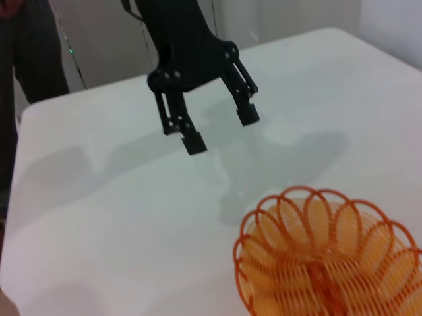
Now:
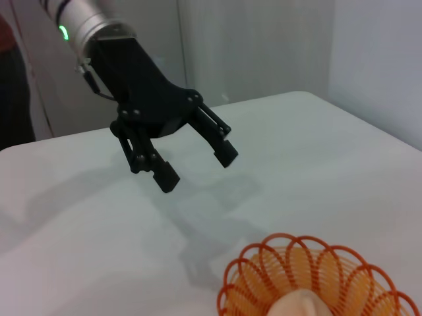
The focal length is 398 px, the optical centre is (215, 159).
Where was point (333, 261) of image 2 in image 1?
[352, 215]
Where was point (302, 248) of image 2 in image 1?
[321, 201]
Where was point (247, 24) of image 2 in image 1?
out of view
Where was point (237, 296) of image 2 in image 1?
[252, 246]
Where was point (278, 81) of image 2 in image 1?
[311, 18]
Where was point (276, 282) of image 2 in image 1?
[293, 233]
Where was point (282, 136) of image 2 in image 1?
[310, 80]
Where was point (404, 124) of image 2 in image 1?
out of view
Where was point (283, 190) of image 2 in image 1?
[308, 138]
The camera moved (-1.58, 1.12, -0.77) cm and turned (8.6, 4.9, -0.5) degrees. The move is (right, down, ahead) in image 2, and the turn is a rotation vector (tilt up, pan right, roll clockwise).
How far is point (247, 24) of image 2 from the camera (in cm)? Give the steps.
Same point in image 1: out of view, so can't triangulate
Depth by eye ~ 109.4 cm
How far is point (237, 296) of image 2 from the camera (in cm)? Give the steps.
Same point in image 1: (252, 246)
Lens distortion: small
Corrected for the turn = (252, 246) rotated by (-8.6, -4.9, 0.5) degrees = (218, 311)
Shift in x = 218 - 237 = -19 px
Pixels from centre = 218 - 215 = 3 px
Depth = (focal length * move right - pixels from centre * move ahead) / shift = (398 * (-1.58) - 3 * (-0.77)) / (-19) = (-628.84 - (-2.31)) / (-19) = -626.53 / (-19) = 33.0 cm
